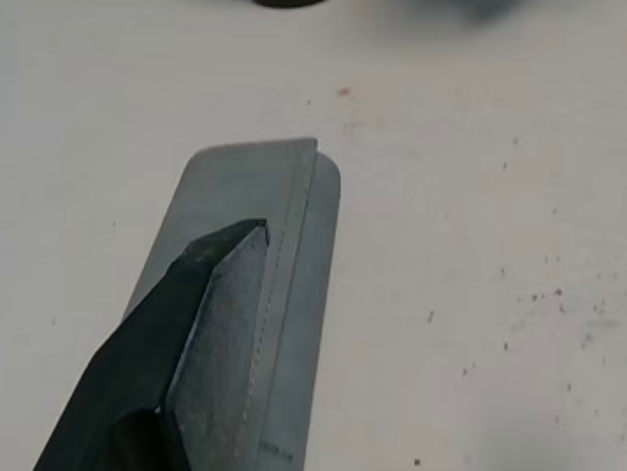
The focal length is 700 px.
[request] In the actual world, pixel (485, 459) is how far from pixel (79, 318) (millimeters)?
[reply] roughly 139 millimeters
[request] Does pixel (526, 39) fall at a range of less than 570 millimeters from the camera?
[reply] yes
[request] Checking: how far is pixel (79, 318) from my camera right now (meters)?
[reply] roughly 0.241 meters
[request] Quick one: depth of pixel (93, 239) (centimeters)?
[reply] roughly 27.0 centimeters
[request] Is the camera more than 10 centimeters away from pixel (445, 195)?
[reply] yes
